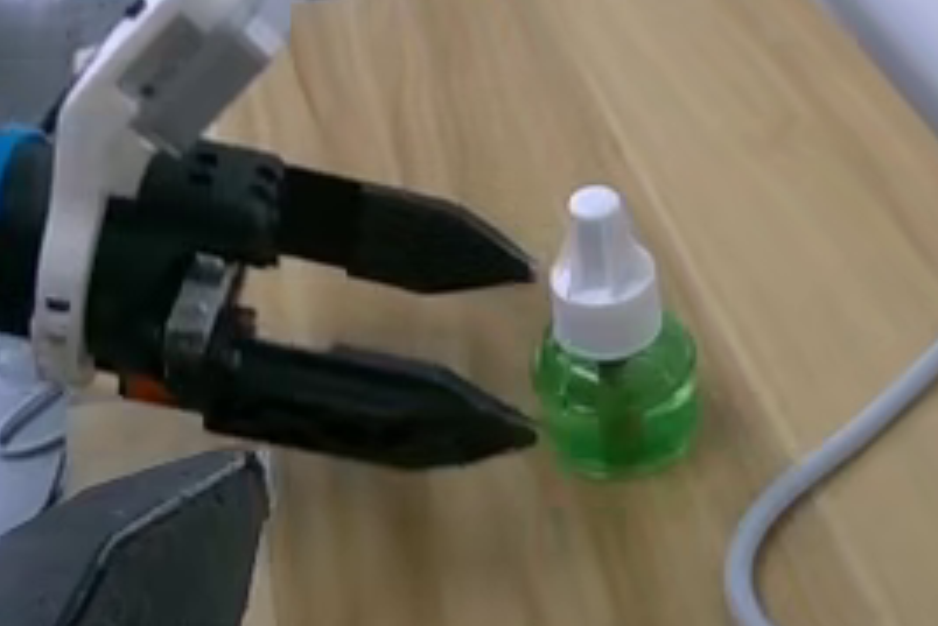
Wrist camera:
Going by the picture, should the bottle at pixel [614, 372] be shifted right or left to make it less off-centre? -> left
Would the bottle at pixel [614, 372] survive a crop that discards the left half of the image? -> yes
